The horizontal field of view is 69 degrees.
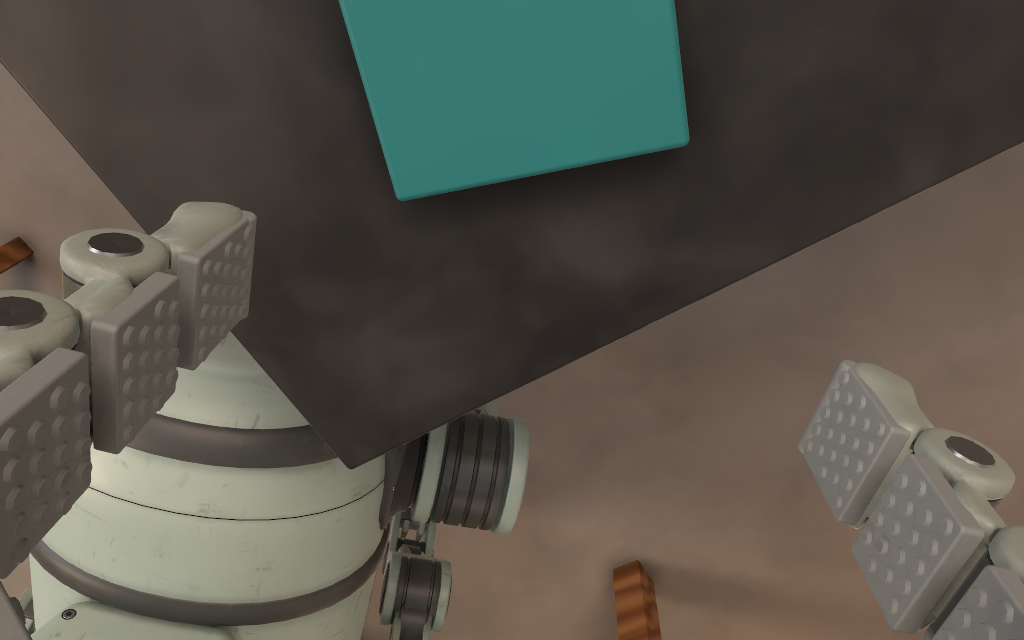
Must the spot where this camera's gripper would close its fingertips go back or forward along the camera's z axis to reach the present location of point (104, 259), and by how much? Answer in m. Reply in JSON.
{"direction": "back", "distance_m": 0.039}

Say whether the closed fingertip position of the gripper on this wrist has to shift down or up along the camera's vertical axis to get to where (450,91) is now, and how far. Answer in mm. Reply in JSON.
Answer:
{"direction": "up", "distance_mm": 66}

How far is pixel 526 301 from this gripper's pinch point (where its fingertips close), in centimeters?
9.9

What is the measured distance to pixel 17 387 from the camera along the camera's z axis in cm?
8.4

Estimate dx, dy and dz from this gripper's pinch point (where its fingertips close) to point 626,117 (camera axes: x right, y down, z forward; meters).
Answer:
(0.025, -0.059, 0.056)

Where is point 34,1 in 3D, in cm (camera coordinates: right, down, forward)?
(-13.7, -9.1, 21.4)

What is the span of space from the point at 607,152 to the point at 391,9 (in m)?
0.07

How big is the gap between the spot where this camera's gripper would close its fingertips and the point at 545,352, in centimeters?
10.7

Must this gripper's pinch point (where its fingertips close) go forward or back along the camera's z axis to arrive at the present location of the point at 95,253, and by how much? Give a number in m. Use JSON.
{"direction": "back", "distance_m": 0.038}

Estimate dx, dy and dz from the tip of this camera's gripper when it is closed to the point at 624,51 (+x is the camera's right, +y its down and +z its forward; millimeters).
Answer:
(24, -74, 48)

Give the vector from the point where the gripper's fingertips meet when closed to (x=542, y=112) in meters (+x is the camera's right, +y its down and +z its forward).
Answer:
(0.002, -0.060, 0.056)

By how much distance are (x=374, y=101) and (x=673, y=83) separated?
0.268 ft

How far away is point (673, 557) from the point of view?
128.6 centimetres

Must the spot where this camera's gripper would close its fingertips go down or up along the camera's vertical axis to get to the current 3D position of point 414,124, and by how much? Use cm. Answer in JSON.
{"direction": "up", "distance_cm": 5.8}

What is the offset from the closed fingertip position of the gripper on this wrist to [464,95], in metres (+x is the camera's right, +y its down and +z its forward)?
(-0.019, -0.065, 0.055)

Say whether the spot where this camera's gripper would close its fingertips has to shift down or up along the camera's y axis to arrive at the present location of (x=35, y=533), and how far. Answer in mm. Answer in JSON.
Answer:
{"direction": "down", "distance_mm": 23}

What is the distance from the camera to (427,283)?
0.810ft

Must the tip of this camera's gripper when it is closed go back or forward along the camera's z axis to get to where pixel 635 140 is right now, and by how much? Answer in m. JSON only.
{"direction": "forward", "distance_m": 0.058}

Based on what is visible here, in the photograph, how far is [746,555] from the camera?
127.5 cm

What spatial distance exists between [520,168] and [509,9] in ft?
0.14
